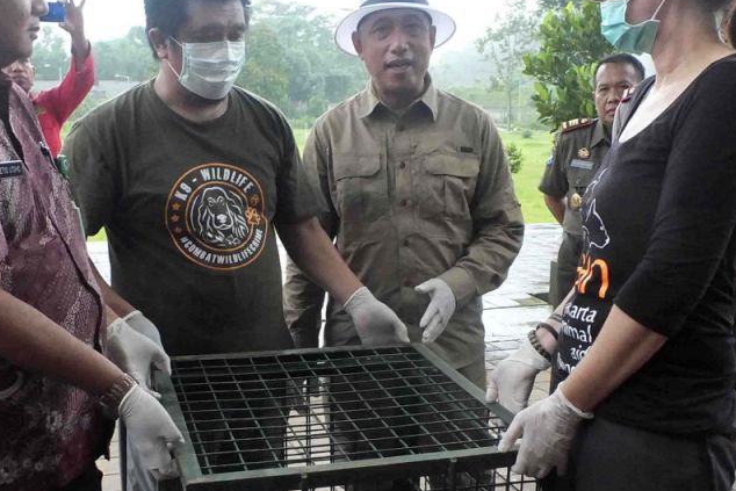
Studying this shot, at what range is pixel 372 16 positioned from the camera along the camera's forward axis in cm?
271

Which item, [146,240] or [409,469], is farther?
[146,240]

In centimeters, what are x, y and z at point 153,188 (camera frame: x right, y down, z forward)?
(-49, -13, 220)

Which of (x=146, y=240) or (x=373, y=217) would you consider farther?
(x=373, y=217)

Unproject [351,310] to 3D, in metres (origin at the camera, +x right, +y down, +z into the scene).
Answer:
(-0.04, 0.16, 2.38)

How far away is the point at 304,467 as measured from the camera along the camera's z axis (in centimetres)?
138

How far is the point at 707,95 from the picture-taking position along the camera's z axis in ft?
4.76

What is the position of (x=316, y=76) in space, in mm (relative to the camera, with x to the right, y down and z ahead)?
(-587, -1900, 11014)

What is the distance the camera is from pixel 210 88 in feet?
7.37

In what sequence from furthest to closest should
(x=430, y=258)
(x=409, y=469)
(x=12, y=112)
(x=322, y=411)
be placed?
(x=430, y=258), (x=322, y=411), (x=12, y=112), (x=409, y=469)

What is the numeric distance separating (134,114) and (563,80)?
4.87m

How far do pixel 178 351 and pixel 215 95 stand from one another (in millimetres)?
607

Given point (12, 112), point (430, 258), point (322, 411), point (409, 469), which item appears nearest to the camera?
point (409, 469)

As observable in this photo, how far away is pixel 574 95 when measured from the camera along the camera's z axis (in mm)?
6563

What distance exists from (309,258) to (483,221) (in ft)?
2.01

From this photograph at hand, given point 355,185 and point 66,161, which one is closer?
point 66,161

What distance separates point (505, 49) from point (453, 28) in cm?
1584

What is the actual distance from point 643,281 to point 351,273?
3.69ft

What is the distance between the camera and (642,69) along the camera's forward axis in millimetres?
3833

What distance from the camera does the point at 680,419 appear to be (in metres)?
1.51

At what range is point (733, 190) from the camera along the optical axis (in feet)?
4.69

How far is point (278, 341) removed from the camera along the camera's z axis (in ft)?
7.88

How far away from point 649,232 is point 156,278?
1.19 metres
